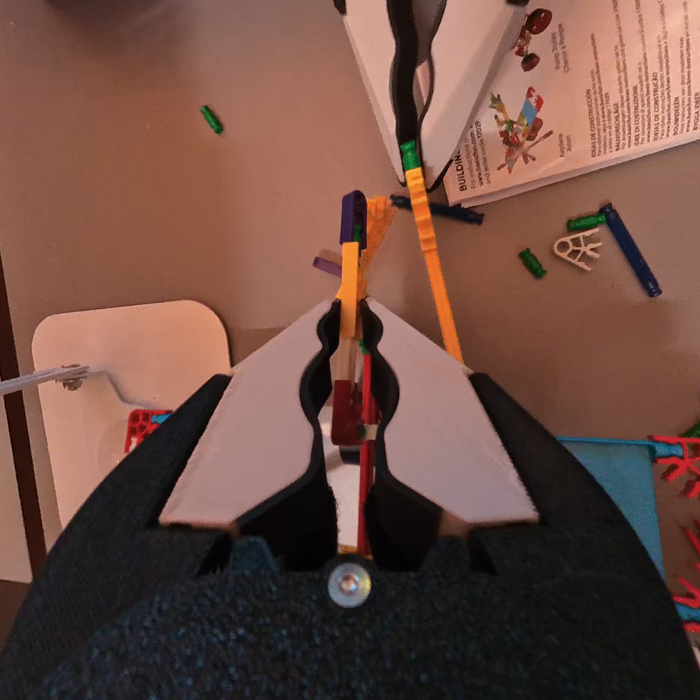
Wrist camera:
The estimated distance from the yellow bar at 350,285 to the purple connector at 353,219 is 1.1 inches.
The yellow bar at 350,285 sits 5.6 inches from the camera.
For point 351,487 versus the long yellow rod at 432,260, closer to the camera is the long yellow rod at 432,260.
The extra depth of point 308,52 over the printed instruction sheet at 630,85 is 1.9 inches.
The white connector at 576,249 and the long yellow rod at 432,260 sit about 4.0 inches from each other.
